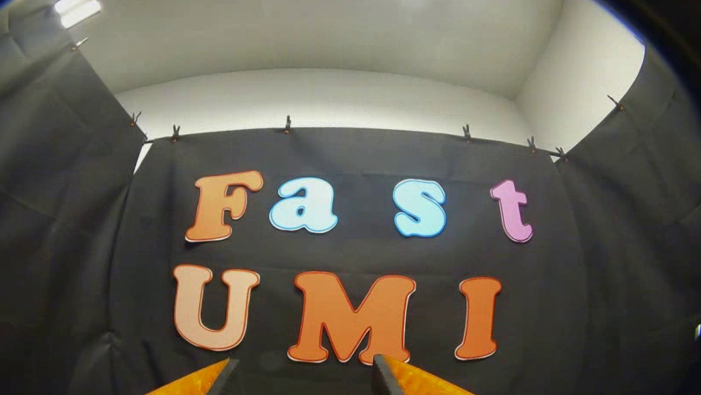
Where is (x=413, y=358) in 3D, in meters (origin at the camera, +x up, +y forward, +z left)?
(-0.514, 0.667, -0.208)

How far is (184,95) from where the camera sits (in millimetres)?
2524

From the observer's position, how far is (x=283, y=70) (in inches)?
103.08

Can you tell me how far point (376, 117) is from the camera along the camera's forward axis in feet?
7.929

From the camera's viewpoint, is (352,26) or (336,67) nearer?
(352,26)

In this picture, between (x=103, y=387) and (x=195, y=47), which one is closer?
(x=103, y=387)

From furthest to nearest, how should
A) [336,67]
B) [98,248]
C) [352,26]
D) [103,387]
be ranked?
[336,67] → [352,26] → [98,248] → [103,387]

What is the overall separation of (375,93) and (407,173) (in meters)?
1.881

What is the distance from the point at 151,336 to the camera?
64.5 centimetres

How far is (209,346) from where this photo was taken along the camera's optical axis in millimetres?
653

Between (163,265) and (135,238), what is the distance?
0.172 meters

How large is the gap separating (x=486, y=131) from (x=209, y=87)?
2866 mm

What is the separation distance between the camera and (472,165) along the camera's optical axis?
1.017 meters

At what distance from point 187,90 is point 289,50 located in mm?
1272

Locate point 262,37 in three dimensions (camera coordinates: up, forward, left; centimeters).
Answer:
(178.6, 215.2, 72.6)

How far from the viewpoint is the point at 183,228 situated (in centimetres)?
85.8

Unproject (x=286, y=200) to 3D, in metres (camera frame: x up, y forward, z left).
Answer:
(-0.010, 0.920, 0.217)

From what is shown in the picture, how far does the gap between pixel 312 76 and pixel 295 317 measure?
2630 millimetres

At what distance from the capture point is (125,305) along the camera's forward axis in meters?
0.648

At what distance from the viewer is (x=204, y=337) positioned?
0.666 meters

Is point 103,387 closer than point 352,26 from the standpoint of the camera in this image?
Yes

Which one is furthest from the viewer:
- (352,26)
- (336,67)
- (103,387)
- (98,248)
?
(336,67)

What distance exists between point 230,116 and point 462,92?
92.76 inches
